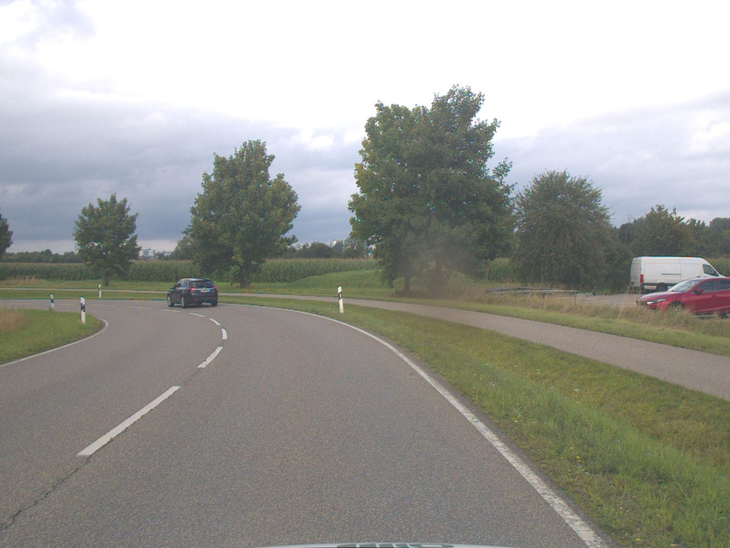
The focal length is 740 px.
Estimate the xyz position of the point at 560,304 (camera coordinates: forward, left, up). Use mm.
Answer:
(29934, -7925, -1167)

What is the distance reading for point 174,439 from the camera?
6.82 meters

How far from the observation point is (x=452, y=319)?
25298mm

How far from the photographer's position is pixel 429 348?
14069 mm

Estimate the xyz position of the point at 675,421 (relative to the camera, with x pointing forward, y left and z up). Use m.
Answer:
(9.28, -3.88, -1.76)

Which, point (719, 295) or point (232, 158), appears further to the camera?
point (232, 158)

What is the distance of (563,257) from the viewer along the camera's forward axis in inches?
1995

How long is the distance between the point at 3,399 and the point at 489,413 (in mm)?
5893

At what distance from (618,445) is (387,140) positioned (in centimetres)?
3707

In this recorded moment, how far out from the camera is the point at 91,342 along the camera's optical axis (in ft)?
59.9

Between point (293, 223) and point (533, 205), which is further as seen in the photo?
point (293, 223)

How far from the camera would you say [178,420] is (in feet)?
25.2

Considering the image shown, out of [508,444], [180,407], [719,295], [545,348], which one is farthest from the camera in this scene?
[719,295]

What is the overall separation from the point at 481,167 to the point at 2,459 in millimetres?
35801

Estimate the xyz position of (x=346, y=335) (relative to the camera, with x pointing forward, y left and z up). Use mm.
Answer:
(18005, 450, -1440)

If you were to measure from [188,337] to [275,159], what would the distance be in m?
40.9

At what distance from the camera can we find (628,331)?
19.0m

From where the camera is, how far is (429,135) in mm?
39427

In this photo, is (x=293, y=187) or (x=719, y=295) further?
(x=293, y=187)

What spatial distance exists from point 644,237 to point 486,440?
188 feet

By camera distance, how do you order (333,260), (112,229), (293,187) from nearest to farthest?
(293,187), (112,229), (333,260)

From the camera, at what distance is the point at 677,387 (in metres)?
11.0

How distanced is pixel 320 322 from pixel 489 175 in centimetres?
2351
